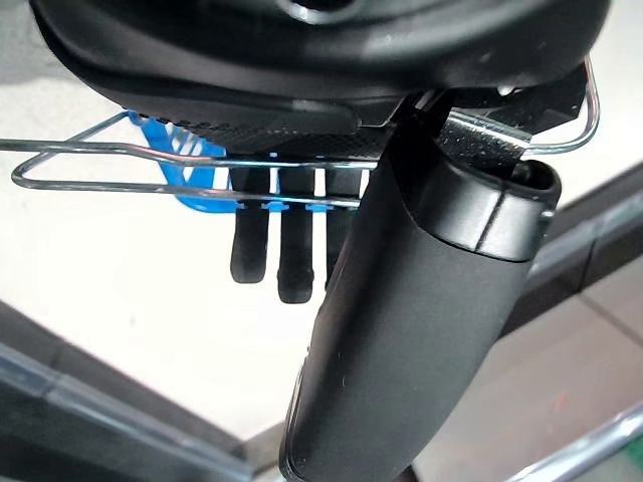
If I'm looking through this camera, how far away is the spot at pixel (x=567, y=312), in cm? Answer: 112.9 centimetres.
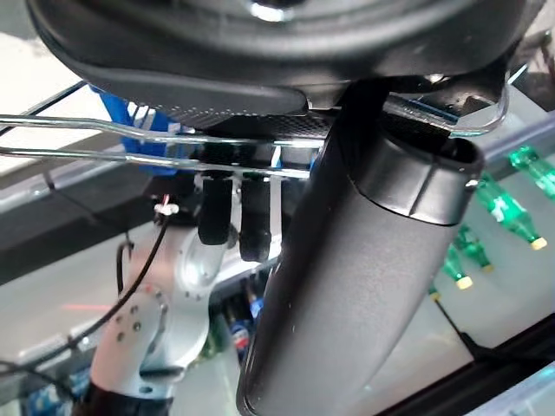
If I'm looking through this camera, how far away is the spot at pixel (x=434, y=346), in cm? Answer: 76.6 centimetres.
